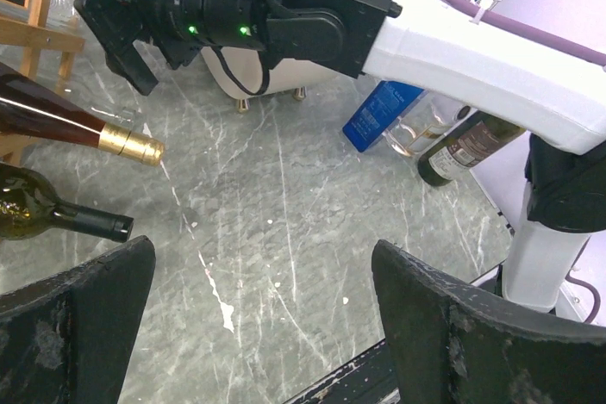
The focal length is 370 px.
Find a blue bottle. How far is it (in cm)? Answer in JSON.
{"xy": [393, 96], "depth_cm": 58.7}
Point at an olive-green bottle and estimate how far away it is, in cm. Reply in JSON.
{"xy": [13, 208], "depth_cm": 35.2}
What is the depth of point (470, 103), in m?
0.282
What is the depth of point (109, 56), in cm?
33.3
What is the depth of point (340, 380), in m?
0.490
